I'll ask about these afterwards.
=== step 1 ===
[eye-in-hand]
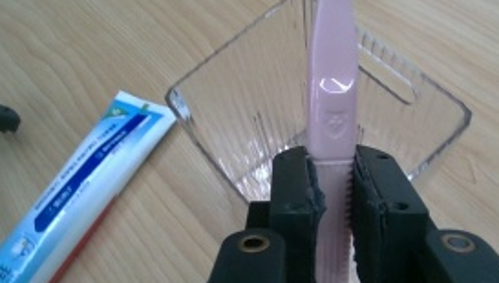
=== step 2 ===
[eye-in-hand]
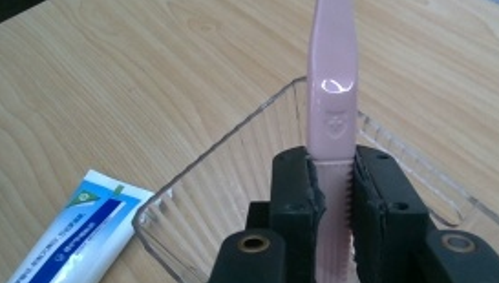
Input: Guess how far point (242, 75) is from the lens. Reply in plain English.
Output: That's 13.1 inches.
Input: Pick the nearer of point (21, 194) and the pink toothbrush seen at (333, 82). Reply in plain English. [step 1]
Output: The pink toothbrush seen at (333, 82), by the look of it.
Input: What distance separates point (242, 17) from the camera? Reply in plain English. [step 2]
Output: 14.9 inches from the camera.
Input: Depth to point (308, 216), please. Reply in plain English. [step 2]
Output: The camera is 2.9 inches from point (308, 216).
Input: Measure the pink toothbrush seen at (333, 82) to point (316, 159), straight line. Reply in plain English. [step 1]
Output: Roughly 0.7 inches.
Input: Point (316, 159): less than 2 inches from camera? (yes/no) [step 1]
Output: No
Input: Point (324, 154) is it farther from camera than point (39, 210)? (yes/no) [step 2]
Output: No
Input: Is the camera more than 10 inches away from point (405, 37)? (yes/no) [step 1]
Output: Yes
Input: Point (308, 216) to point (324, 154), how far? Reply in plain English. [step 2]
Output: Straight line: 0.8 inches.
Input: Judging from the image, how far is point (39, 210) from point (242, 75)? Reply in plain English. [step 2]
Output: Estimated: 7.0 inches.
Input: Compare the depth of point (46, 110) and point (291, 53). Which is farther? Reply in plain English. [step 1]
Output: Point (46, 110) is further away.
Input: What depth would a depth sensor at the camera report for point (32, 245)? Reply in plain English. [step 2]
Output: 10.7 inches from the camera.
